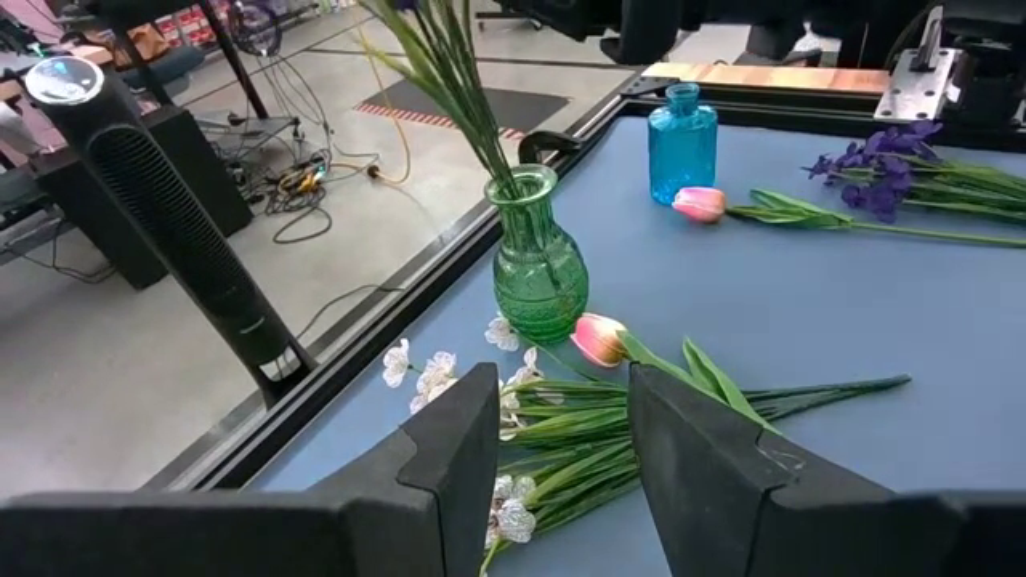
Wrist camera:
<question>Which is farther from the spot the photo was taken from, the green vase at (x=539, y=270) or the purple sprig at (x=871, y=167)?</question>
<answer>purple sprig</answer>
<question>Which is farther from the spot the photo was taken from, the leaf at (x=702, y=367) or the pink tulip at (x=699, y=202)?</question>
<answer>pink tulip</answer>
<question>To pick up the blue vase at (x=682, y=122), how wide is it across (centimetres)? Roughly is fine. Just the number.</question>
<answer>6</answer>
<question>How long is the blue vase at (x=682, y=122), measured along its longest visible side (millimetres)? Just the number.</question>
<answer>94</answer>
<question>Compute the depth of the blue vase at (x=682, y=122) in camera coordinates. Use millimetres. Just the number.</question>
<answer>474</answer>
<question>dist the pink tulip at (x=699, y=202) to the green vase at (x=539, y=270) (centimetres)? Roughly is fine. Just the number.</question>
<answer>20</answer>
